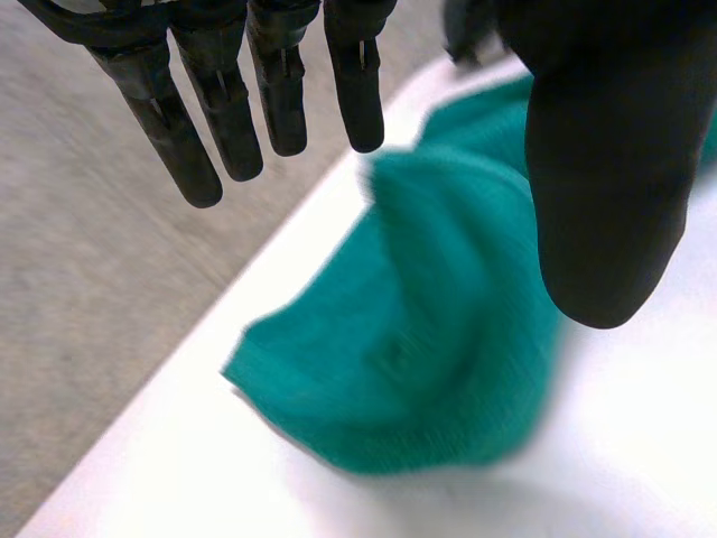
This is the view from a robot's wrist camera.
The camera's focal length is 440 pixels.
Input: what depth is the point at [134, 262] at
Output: around 60.6 cm
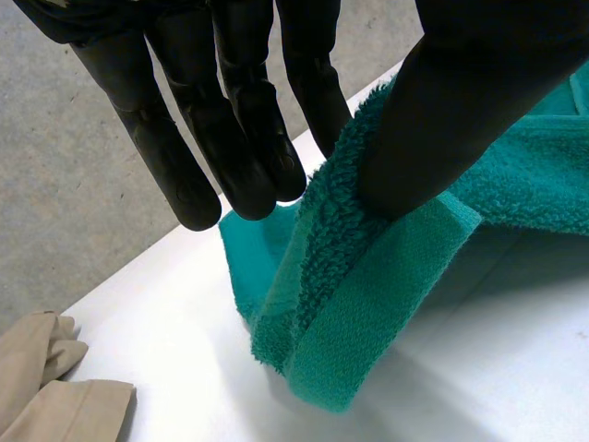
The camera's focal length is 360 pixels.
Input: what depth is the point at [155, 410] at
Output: around 28.3 cm
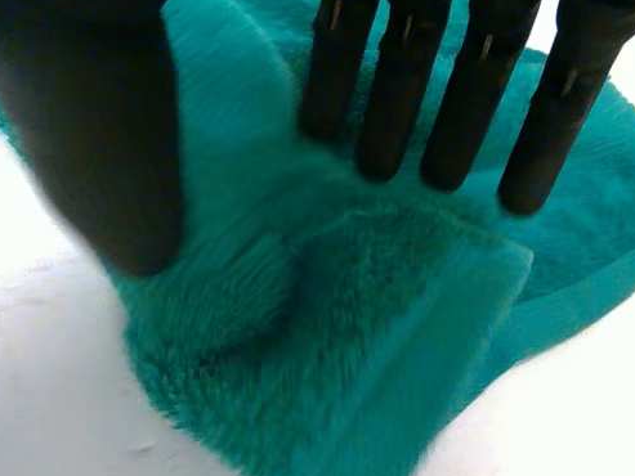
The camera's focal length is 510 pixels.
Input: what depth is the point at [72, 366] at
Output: around 11.3 cm
